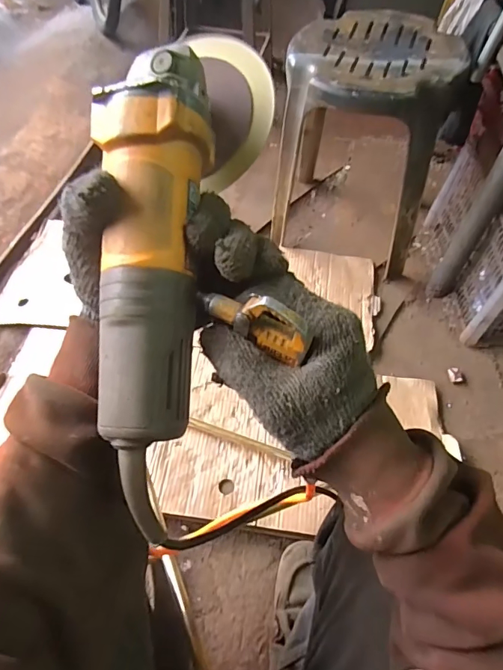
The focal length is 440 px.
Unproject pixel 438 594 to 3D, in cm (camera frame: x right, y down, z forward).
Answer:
(10.4, 14.4, 24.5)

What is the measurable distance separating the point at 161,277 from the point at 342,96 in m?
0.628

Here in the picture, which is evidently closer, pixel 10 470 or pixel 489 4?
pixel 10 470

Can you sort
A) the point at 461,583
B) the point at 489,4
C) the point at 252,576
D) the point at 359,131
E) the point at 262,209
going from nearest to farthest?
the point at 461,583
the point at 252,576
the point at 489,4
the point at 262,209
the point at 359,131

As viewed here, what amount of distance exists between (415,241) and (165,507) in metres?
0.835

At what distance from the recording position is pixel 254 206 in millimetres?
1168

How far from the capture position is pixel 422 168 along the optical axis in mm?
829

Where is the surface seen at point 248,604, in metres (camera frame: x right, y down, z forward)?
(-0.005, 0.409, 0.668)

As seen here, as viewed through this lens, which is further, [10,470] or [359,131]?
[359,131]

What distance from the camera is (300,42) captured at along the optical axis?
0.805 metres

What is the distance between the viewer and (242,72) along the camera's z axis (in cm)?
33.1

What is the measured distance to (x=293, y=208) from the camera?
3.941 ft

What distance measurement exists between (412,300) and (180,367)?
847 millimetres

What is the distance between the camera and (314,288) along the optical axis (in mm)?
1018

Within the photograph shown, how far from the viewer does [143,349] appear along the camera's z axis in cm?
25.5

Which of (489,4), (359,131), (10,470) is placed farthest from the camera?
(359,131)

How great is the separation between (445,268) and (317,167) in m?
0.522

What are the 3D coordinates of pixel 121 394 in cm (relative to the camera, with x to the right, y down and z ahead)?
(-7.5, 3.4, 25.4)

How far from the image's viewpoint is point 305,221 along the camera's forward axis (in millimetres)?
1166

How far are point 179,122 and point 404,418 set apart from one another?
2.386 ft

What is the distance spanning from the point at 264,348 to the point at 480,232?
0.774 meters

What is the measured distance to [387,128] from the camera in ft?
4.635
